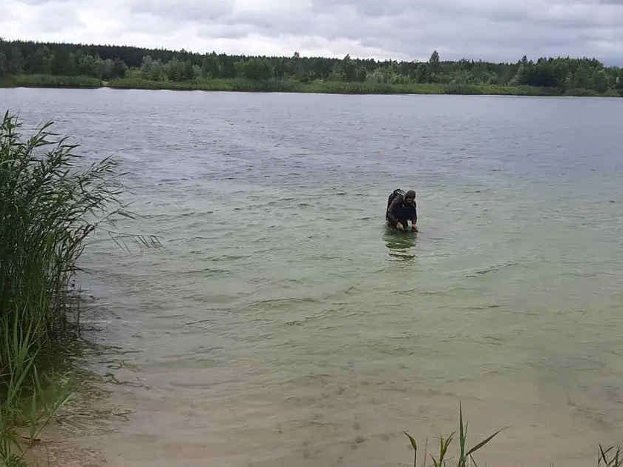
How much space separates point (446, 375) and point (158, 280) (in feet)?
16.2

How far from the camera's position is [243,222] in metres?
14.4

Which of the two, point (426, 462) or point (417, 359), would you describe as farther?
point (417, 359)

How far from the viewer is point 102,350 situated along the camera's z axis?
7.02m

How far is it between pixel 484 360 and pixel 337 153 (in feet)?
76.5

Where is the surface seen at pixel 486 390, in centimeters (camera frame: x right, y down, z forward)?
(175, 156, 622)

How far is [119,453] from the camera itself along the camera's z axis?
5008 mm

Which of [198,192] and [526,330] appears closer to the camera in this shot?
[526,330]

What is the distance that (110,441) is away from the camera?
17.0 feet

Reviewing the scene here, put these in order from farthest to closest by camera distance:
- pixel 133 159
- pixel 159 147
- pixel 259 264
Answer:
pixel 159 147 → pixel 133 159 → pixel 259 264

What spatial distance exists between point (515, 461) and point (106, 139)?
29.7m

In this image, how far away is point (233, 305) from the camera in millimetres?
8684

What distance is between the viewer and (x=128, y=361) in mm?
6800

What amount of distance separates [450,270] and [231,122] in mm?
37169

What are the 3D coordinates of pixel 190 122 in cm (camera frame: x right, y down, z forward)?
(-834, -766, 4442)

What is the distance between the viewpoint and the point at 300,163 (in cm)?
2580

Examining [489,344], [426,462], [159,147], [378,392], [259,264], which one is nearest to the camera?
[426,462]

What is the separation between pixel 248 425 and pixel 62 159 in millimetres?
3581

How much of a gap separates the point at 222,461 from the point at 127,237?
332 inches

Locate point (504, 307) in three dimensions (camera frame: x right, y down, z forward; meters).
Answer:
(2.71, 1.04, 8.75)

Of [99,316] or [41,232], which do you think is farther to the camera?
[99,316]

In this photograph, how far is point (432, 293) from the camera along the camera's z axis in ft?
30.6

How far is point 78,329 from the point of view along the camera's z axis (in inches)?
295
